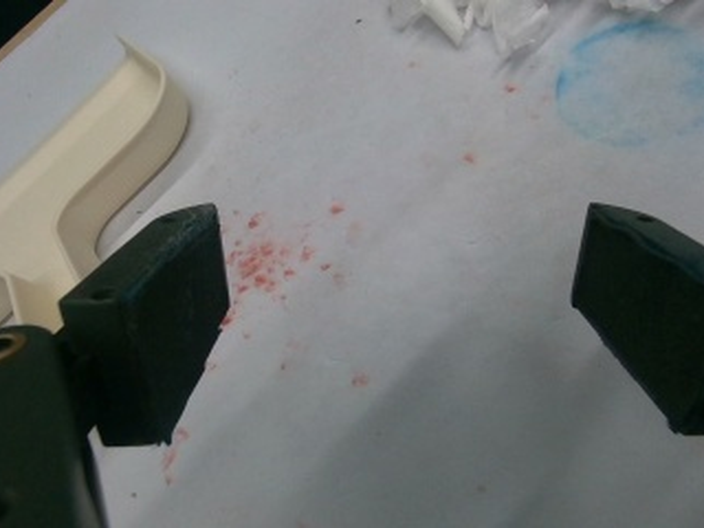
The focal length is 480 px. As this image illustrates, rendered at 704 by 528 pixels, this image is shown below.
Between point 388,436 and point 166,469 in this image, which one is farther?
point 166,469

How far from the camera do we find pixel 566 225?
0.12 m

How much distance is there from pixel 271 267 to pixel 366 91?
77 mm

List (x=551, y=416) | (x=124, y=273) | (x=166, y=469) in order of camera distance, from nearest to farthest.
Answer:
(x=124, y=273) < (x=551, y=416) < (x=166, y=469)

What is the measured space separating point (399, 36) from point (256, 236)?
98 mm

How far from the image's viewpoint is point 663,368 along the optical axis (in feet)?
0.24

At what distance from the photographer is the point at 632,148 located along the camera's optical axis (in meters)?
0.13

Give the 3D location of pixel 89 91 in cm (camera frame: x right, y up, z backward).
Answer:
(-14.7, 9.7, -27.4)

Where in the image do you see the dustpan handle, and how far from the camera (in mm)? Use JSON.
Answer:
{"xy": [23, 232], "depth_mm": 229}

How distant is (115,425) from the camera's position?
0.251 ft

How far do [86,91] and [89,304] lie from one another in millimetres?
254

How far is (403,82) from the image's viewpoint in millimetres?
174

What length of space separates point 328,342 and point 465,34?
123mm

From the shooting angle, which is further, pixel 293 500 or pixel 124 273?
pixel 293 500

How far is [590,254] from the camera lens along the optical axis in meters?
0.09

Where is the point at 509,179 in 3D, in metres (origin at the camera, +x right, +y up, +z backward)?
(0.046, 0.025, -0.138)

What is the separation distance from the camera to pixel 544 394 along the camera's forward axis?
0.353 feet

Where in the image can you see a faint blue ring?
(645, 82)

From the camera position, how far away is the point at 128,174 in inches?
7.81
